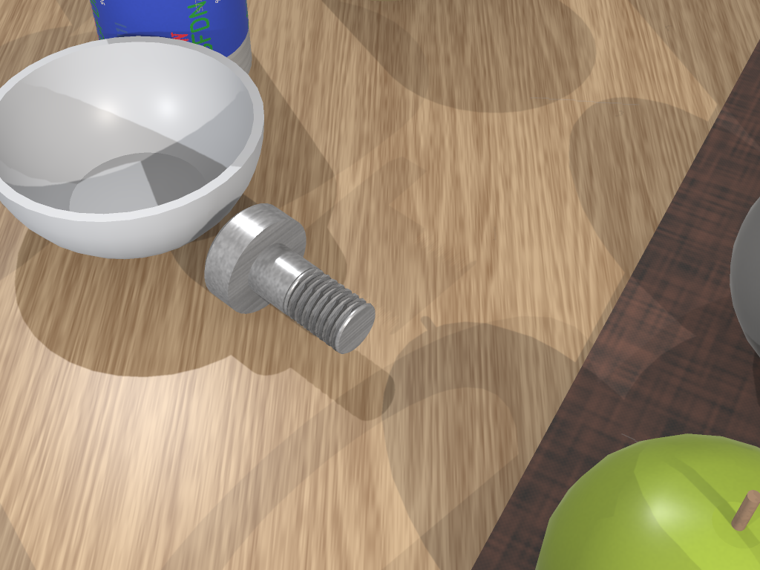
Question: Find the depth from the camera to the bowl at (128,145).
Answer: 33.3 cm

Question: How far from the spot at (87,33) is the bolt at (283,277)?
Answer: 16.4 cm

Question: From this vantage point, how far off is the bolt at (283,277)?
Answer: 27.5 cm

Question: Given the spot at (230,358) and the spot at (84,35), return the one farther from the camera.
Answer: The spot at (84,35)

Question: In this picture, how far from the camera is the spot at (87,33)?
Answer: 38.3 cm

